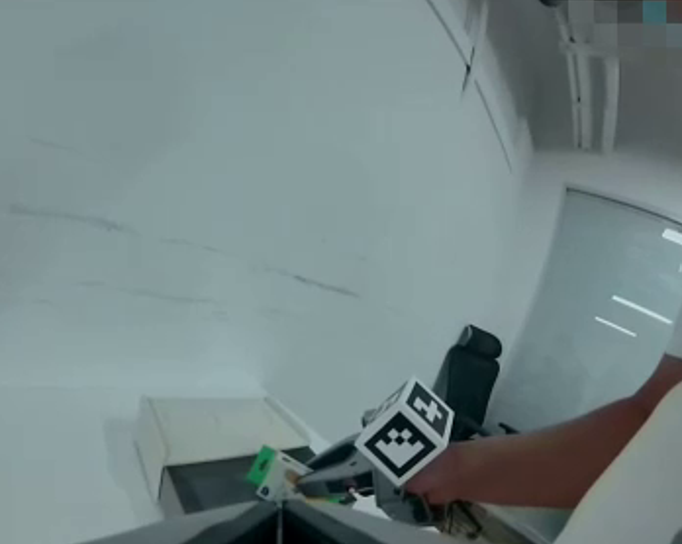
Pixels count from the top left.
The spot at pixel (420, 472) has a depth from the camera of 26.1 centimetres.
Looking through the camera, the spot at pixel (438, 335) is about 147.5 centimetres away.
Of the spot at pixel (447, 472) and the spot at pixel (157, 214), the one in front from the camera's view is the spot at pixel (447, 472).
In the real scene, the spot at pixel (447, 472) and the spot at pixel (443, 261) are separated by 112.1 centimetres, point to point.
